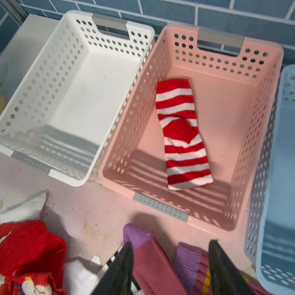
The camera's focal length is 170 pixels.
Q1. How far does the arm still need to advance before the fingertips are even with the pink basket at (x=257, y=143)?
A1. 0.163 metres

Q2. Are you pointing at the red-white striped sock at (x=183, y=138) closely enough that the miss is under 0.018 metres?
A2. no

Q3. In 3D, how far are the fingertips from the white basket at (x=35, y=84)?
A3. 0.388 metres

